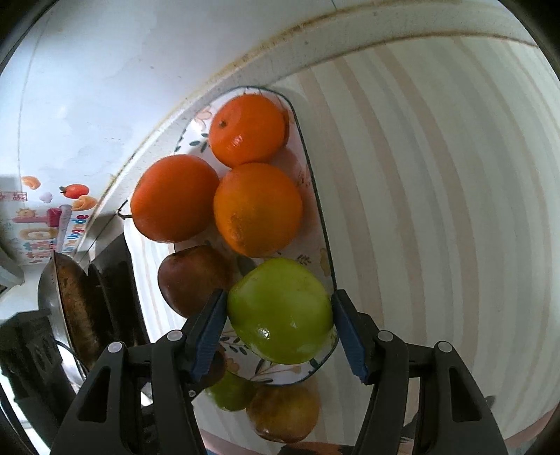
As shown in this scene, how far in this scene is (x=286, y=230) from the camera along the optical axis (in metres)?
0.133

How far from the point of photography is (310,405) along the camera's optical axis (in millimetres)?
145

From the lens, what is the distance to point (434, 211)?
123 mm

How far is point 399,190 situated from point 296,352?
12.6cm

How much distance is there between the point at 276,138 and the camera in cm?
14.2

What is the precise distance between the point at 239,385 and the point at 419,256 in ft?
0.633

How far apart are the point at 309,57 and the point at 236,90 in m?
0.078

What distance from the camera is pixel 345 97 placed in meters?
0.149

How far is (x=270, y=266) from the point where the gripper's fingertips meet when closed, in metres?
0.031

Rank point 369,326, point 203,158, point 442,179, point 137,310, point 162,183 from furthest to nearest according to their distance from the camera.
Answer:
1. point 137,310
2. point 203,158
3. point 162,183
4. point 442,179
5. point 369,326

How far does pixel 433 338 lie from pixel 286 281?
132mm

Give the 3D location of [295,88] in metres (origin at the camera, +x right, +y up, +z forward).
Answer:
(0.016, 0.141, 0.169)

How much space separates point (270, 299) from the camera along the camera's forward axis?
93 mm

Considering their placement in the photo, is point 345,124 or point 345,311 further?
point 345,124

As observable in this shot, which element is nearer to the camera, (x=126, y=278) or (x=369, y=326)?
(x=369, y=326)

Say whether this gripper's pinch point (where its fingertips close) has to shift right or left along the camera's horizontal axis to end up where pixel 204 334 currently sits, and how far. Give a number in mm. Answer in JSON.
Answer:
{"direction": "left", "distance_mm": 30}

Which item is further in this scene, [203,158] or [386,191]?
[203,158]

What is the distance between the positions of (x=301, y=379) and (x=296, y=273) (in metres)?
0.102

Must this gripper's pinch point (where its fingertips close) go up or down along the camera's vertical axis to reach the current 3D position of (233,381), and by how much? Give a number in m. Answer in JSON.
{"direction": "down", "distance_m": 0.103}

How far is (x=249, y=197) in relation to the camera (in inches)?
4.92

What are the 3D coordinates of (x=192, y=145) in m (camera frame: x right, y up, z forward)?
(-0.096, 0.102, 0.210)

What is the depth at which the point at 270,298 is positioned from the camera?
9.3 centimetres

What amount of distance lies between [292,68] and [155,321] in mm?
393

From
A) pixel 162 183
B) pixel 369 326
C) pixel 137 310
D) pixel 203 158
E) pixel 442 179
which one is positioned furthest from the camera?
pixel 137 310

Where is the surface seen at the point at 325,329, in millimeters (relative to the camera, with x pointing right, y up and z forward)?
(23, -44, 96)

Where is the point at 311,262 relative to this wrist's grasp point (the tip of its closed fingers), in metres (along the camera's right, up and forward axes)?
(0.023, 0.018, 0.025)

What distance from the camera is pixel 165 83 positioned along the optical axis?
149 millimetres
